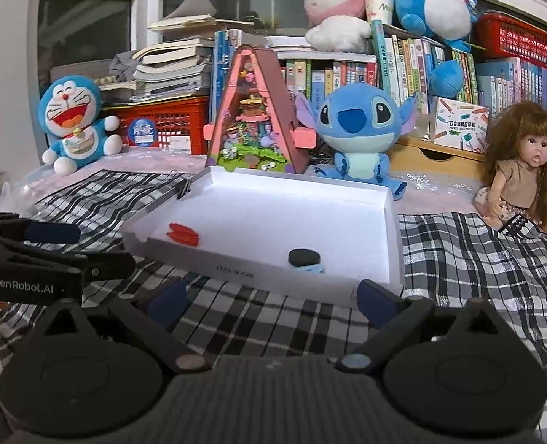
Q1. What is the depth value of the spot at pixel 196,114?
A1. 58.0 cm

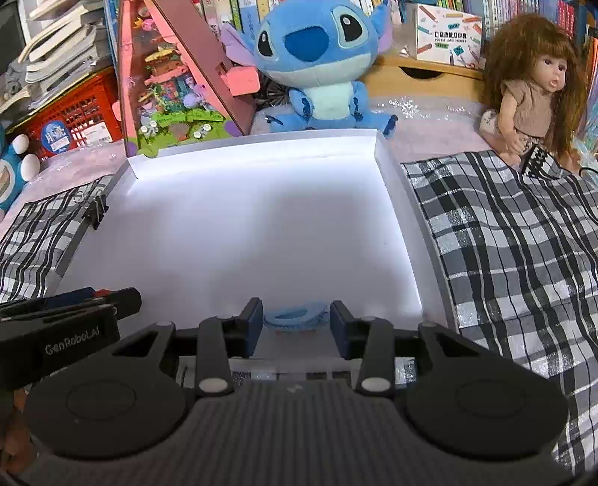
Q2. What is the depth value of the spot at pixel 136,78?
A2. 26.9 cm

